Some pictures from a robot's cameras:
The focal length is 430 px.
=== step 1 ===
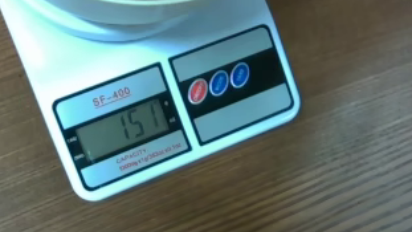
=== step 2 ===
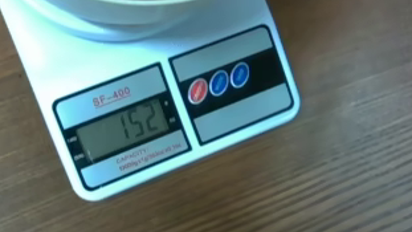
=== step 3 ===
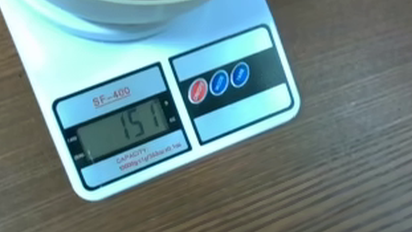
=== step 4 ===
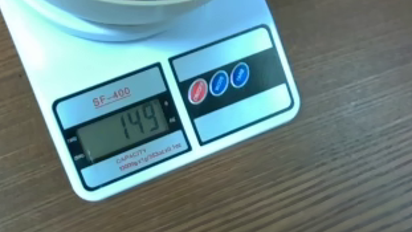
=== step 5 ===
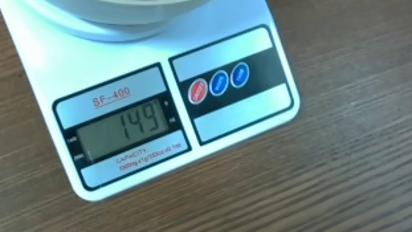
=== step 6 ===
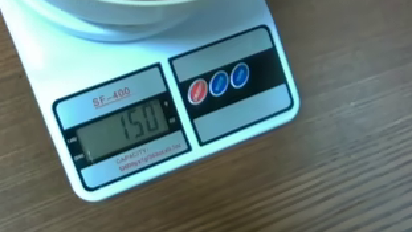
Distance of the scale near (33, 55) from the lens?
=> Roughly 236 millimeters
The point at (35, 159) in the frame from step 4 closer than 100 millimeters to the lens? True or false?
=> False
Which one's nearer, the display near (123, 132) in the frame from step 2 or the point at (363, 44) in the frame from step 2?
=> The display near (123, 132) in the frame from step 2
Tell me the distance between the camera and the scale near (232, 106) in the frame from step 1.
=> Roughly 269 millimeters
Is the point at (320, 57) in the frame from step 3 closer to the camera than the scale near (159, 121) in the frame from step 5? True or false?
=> False
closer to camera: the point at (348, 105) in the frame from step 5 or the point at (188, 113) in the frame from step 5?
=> The point at (188, 113) in the frame from step 5
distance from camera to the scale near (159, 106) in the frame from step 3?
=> Roughly 255 millimeters
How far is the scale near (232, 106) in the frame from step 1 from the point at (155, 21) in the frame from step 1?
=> Roughly 83 millimeters
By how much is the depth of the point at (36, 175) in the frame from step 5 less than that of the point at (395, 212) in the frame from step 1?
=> 64 millimeters
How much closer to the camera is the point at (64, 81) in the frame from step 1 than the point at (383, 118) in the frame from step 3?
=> 80 millimeters
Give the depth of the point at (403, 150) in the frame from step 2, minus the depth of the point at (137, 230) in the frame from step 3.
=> 62 millimeters
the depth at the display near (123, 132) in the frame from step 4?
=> Roughly 247 millimeters
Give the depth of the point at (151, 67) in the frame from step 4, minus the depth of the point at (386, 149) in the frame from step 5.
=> -61 millimeters
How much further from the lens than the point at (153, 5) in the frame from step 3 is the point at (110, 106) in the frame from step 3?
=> Roughly 69 millimeters
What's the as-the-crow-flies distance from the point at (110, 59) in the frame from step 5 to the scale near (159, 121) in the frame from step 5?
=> Roughly 46 millimeters
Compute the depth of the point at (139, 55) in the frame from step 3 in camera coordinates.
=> Roughly 253 millimeters
